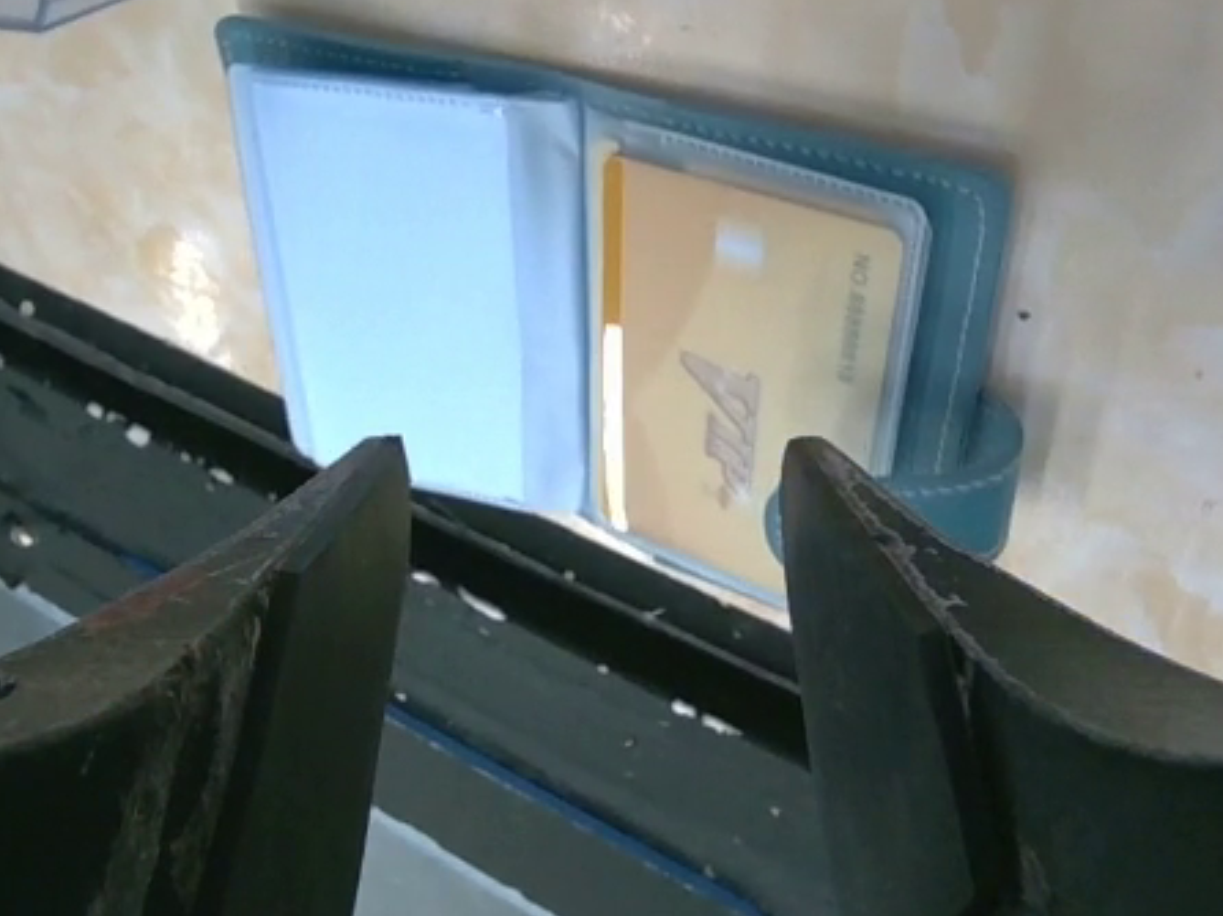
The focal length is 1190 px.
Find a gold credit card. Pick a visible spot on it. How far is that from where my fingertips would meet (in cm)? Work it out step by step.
Where the fingertips would meet: pixel (594, 457), depth ≈ 14.9 cm
Gold credit card: pixel (749, 278), depth ≈ 20.5 cm
Forward = object depth − fingertip depth = 20.5 − 14.9 = 5.6 cm
Right of the fingertips ≈ 2.5 cm
Down from the fingertips ≈ -2.3 cm
Total distance = √(forward² + right² + down²) = √(5.6² + 2.5² + (-2.3)²) = 6.5 cm
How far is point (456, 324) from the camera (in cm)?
23.7
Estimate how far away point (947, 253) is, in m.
0.183
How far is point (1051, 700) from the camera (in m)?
0.071
